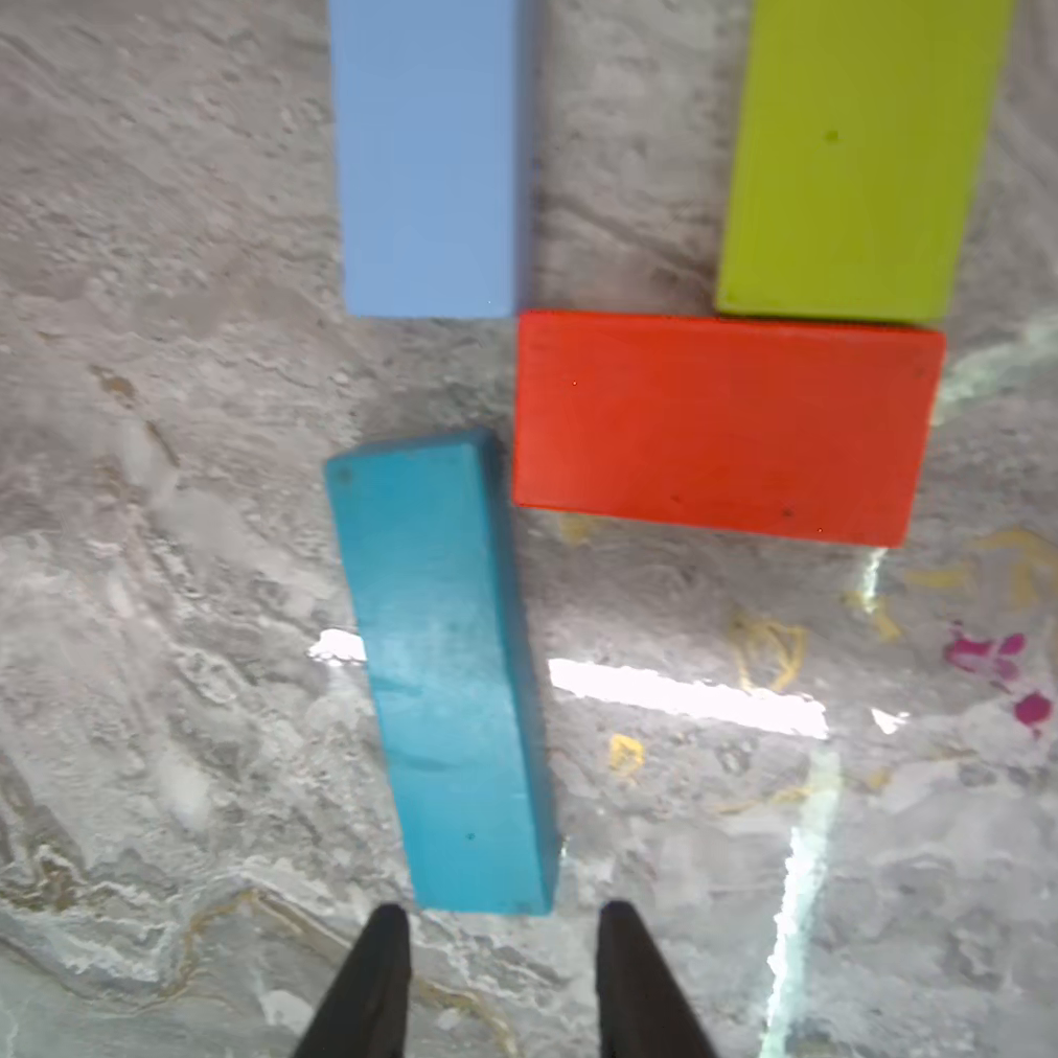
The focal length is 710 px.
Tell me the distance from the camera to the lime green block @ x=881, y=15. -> 87 mm
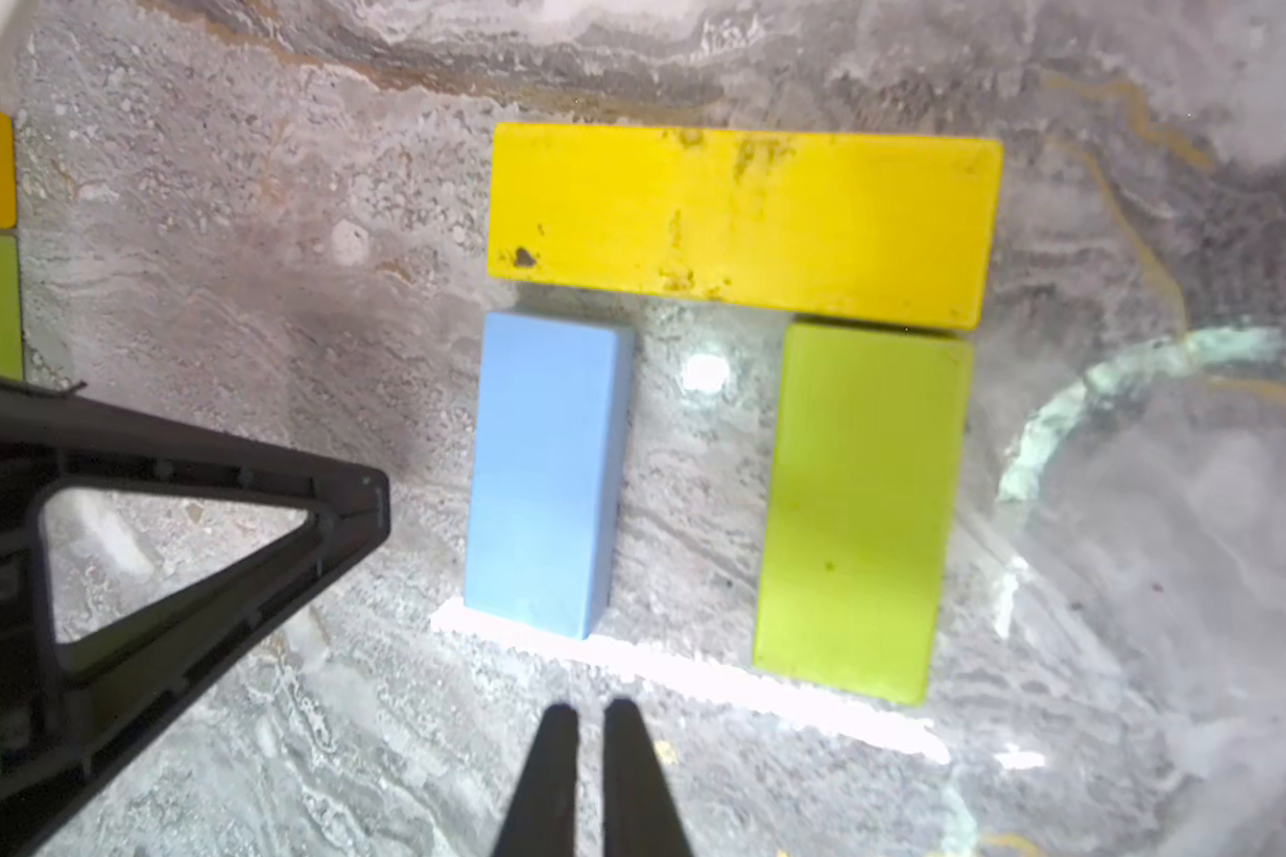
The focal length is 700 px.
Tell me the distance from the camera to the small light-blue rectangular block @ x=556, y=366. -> 138 mm
